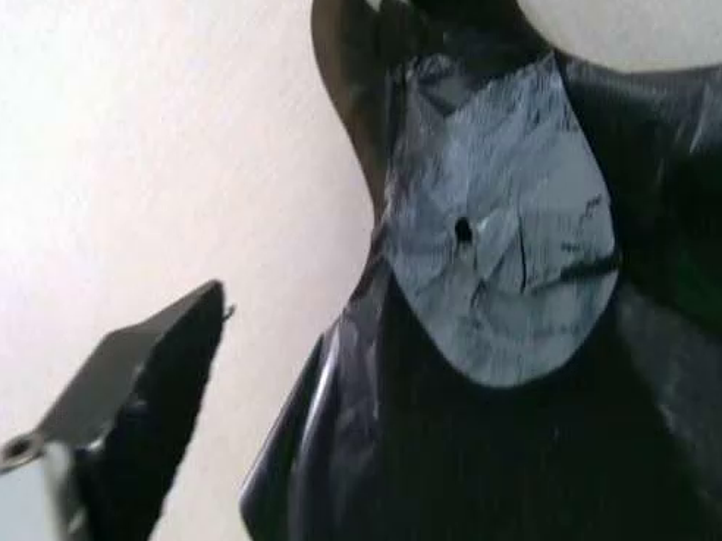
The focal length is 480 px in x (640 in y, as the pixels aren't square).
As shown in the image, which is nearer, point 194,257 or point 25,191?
point 194,257

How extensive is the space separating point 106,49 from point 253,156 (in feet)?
0.33

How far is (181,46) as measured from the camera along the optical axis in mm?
219

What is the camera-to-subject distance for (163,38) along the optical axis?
0.22 metres

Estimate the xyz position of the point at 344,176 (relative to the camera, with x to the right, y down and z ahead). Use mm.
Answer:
(-7, -28, 193)

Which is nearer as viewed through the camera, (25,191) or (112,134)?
(112,134)

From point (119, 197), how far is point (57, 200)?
68 mm

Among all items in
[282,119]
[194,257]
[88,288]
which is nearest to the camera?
[282,119]

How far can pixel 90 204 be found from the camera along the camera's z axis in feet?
0.96

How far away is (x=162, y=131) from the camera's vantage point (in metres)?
0.24

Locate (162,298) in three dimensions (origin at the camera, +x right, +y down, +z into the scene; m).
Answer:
(-0.117, 0.012, 0.282)

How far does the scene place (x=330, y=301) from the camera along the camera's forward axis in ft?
0.70

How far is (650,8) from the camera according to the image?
128mm

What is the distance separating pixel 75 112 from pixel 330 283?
177 mm

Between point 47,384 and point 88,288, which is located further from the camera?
point 47,384

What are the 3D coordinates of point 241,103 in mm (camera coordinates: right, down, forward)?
(-52, -54, 209)

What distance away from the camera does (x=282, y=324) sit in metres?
0.23

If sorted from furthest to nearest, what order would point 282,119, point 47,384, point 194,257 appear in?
point 47,384 > point 194,257 > point 282,119

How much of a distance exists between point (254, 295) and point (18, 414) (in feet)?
1.24

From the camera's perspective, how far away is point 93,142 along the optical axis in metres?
0.27

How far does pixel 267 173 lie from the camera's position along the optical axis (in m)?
0.21

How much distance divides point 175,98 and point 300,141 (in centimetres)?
7.3
